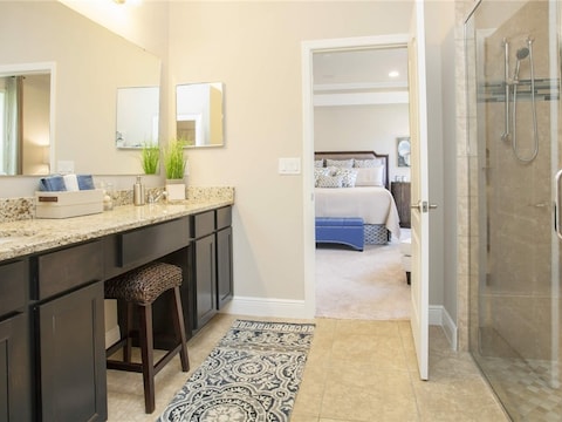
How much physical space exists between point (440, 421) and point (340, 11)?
2652 millimetres

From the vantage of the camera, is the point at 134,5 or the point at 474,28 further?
the point at 134,5

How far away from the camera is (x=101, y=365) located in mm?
1459

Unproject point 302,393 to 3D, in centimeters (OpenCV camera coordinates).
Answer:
(11, 90, 184)

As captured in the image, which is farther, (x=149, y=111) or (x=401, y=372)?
(x=149, y=111)

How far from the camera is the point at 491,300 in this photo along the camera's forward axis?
205 centimetres

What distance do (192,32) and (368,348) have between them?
8.82 ft

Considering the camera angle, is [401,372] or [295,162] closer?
[401,372]

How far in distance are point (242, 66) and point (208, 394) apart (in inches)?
89.7

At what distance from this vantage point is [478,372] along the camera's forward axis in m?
1.99

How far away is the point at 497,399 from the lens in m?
1.74

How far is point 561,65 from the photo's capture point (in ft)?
5.60

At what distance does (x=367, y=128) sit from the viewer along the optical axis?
7.74 meters

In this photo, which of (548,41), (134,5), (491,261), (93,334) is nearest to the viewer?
(93,334)

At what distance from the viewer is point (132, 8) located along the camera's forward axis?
2598mm

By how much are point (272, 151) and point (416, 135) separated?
45.4 inches

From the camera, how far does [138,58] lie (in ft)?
8.72

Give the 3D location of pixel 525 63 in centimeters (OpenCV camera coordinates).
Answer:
(127, -76, 187)

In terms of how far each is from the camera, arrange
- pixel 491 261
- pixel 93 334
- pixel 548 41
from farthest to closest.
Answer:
pixel 491 261, pixel 548 41, pixel 93 334

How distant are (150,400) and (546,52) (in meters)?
2.48

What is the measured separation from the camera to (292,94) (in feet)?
9.17

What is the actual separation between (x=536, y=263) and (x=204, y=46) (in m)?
2.71

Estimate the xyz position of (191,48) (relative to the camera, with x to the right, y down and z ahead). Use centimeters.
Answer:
(-71, -129, 298)
